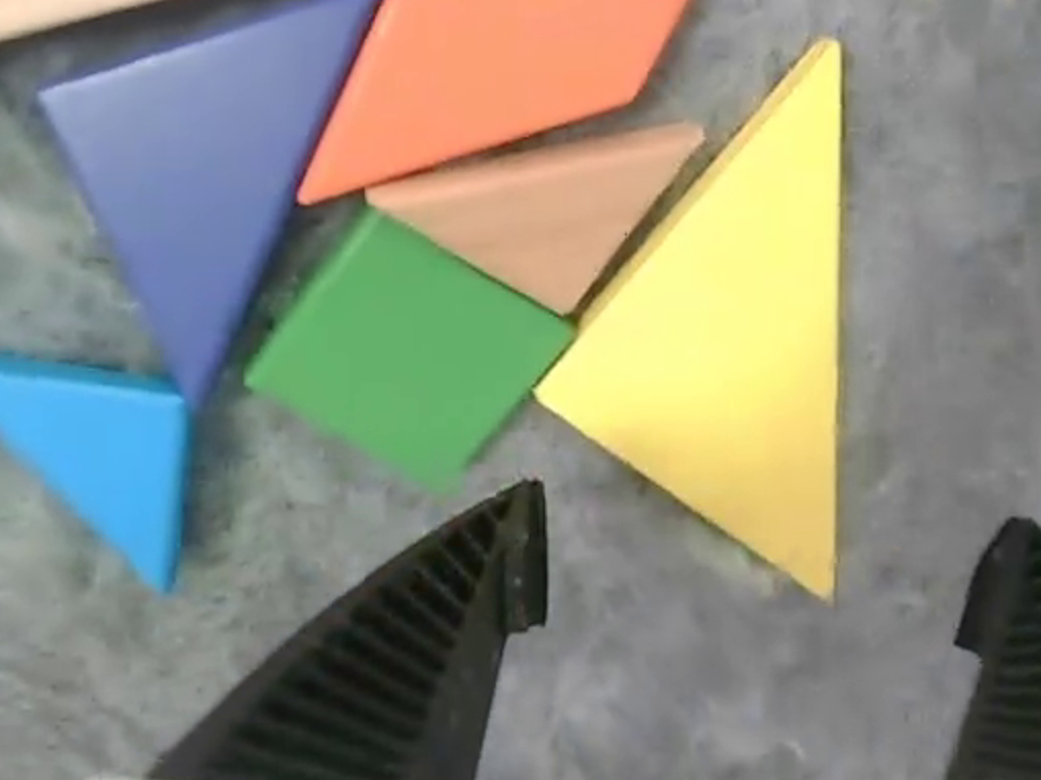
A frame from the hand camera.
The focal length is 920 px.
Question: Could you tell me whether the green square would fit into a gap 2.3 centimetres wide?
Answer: No.

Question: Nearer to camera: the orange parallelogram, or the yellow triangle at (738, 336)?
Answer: In the comparison between the orange parallelogram and the yellow triangle at (738, 336), the closer to the camera is the orange parallelogram.

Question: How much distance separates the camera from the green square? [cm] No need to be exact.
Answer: The range from the camera to the green square is 14 centimetres.

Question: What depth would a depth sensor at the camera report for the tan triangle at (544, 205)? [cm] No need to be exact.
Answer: Along the camera's viewing axis, the tan triangle at (544, 205) is 14 centimetres out.

